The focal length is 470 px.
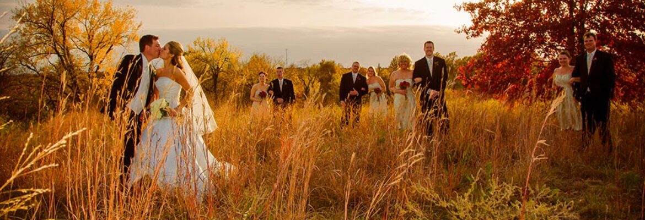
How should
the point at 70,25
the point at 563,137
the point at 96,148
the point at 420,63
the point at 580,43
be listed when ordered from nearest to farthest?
the point at 96,148 → the point at 563,137 → the point at 420,63 → the point at 580,43 → the point at 70,25

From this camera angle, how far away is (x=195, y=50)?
1126 inches

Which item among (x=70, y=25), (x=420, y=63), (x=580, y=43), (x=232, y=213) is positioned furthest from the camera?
(x=70, y=25)

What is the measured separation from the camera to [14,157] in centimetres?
566

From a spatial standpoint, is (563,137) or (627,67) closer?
(563,137)

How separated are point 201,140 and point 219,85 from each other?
77.3 ft

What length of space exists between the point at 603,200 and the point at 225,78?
999 inches

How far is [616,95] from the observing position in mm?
8812

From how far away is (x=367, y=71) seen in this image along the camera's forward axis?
35.7ft

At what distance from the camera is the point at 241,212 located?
3.43m

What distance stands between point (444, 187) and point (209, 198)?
96.7 inches

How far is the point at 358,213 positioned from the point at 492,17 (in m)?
7.45

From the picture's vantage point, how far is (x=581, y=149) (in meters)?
6.40

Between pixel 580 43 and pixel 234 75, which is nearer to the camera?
pixel 580 43

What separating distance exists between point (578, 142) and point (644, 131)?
82 cm

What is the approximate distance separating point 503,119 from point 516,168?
145 inches

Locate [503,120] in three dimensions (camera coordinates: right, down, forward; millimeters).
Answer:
(3278, 185, 8586)

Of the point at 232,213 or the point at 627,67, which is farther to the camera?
the point at 627,67

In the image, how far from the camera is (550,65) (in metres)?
9.12

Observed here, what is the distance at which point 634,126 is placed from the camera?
7.46m

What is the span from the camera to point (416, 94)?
5512 millimetres

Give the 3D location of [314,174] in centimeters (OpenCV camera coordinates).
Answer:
(-8, 65, 479)

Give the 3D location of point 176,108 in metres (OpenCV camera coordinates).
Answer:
(-1.55, -0.02, 5.03)
